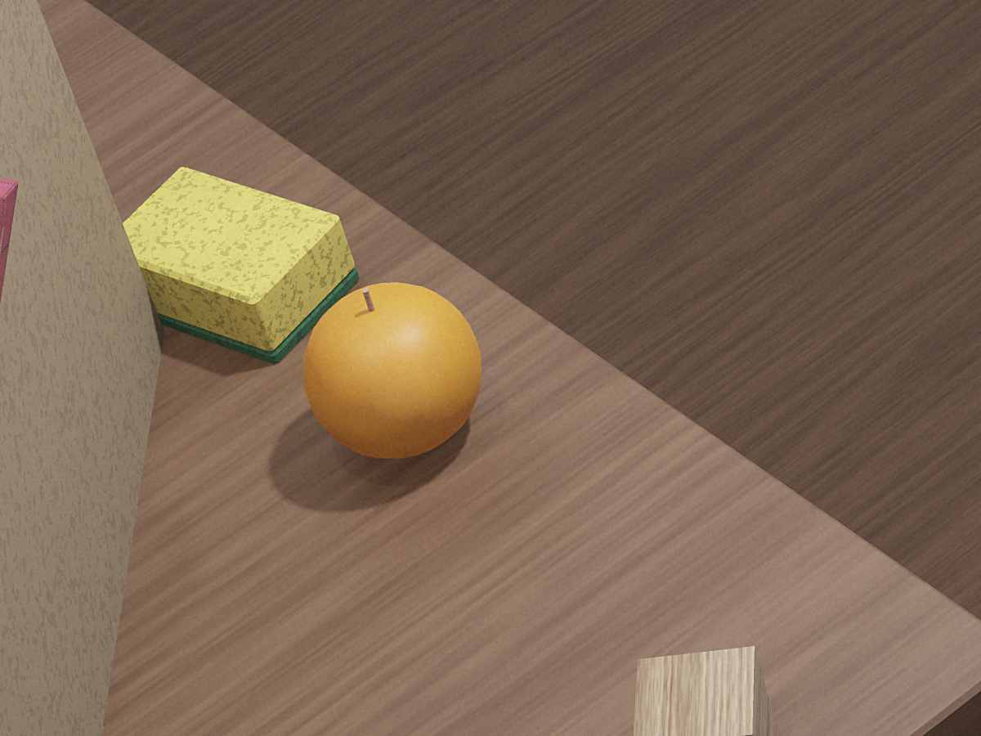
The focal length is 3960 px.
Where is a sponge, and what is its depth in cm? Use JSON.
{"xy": [239, 262], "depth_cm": 161.3}
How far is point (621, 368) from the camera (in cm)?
281.9
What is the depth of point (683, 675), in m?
1.375
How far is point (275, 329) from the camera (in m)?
1.608
